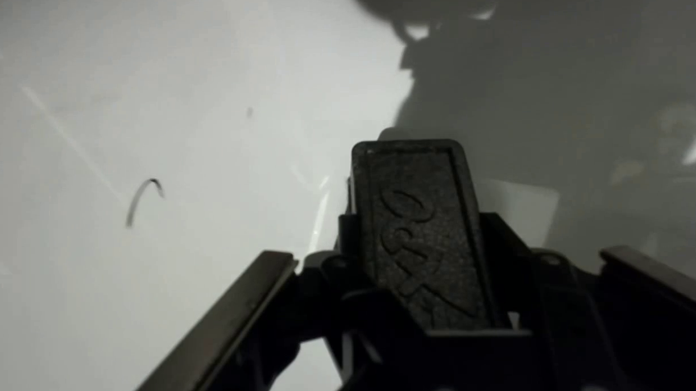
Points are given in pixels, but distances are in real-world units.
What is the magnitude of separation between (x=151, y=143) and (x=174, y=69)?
61 mm

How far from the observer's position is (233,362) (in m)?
0.09

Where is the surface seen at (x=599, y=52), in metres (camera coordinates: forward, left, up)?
(0.271, -0.163, 0.093)

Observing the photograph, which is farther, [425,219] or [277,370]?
[425,219]

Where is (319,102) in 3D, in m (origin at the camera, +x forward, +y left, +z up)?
(0.296, 0.020, 0.066)

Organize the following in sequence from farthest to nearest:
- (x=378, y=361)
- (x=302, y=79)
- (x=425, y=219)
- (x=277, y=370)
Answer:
(x=302, y=79), (x=425, y=219), (x=277, y=370), (x=378, y=361)

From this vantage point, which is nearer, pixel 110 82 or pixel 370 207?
pixel 370 207

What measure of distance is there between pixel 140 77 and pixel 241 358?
1.010ft

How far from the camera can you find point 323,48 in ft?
1.00

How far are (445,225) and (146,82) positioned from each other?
27.8 centimetres

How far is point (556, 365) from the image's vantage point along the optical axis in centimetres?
7.8

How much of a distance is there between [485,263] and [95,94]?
1.096ft

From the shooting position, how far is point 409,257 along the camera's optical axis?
15.1cm

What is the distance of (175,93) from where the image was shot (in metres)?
0.32

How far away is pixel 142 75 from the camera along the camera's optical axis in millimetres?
331

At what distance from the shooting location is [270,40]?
0.32 meters

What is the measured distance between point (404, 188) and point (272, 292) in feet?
0.25

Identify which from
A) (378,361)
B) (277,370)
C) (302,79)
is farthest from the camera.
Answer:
(302,79)

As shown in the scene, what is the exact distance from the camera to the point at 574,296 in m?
0.10

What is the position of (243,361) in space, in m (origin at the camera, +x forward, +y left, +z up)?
(0.090, 0.023, -0.036)

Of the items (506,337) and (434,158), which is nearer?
(506,337)

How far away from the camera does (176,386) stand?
78 mm
